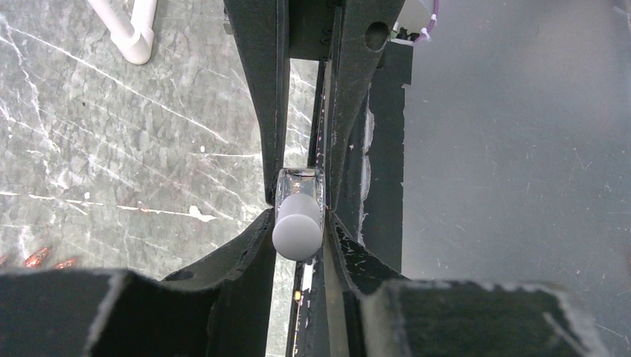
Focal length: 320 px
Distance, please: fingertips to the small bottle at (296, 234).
About 4.8 centimetres from the small bottle at (296, 234).
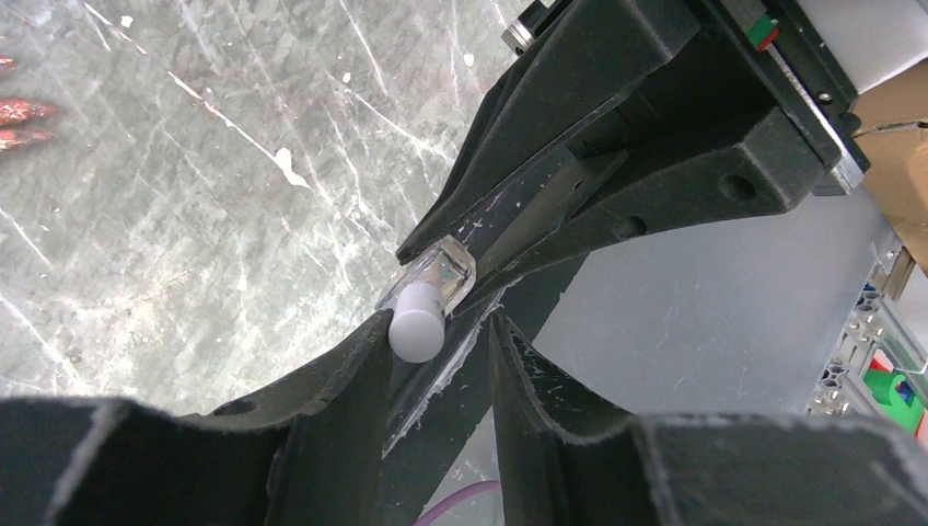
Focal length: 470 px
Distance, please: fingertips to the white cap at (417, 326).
About 2.3 centimetres from the white cap at (417, 326).
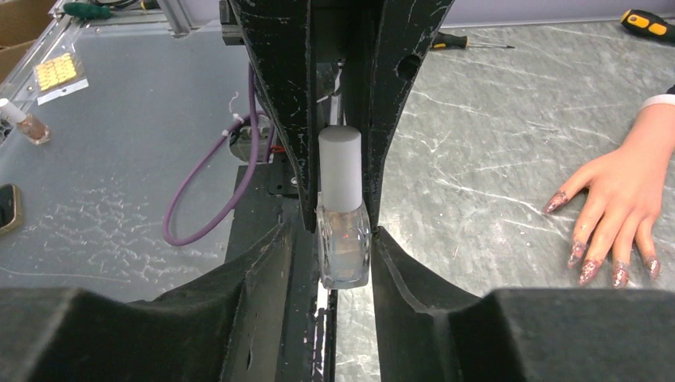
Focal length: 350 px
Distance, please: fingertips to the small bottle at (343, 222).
About 1.6 centimetres from the small bottle at (343, 222).
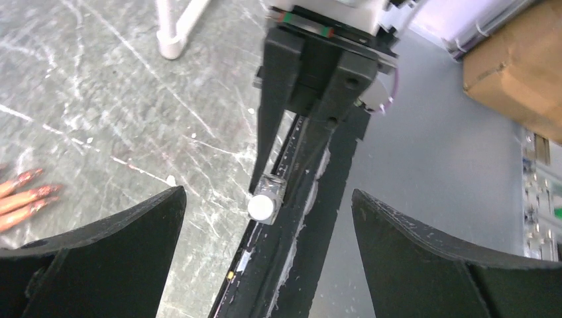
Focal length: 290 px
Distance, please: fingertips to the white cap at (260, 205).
About 5.1 centimetres from the white cap at (260, 205).
